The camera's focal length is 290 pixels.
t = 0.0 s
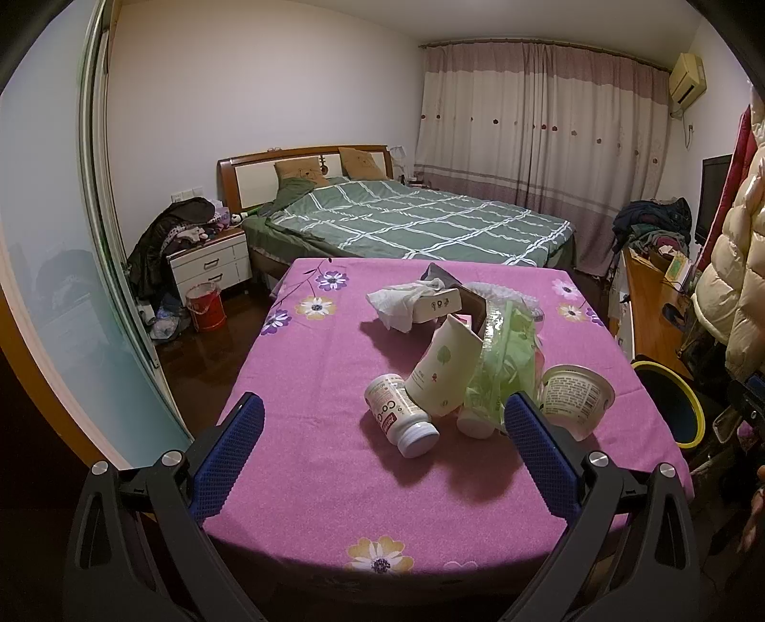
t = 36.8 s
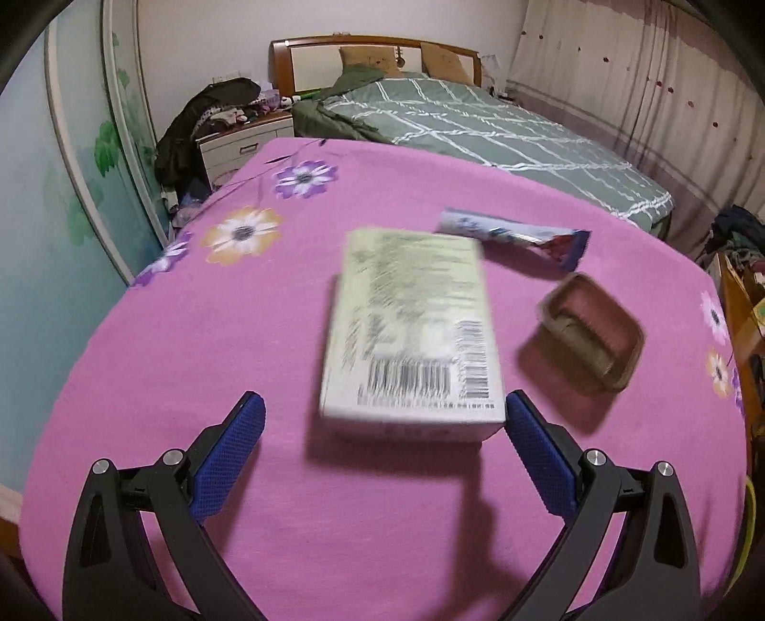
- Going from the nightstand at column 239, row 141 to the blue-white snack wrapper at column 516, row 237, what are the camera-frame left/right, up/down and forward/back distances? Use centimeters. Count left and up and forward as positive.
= -90.6, -94.3, -114.5
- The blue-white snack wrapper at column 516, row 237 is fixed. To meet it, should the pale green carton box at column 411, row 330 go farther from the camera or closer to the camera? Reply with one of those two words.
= farther
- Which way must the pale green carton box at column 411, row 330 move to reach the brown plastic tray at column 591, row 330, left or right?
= right
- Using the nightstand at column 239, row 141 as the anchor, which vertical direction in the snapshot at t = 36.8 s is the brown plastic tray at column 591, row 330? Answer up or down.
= down
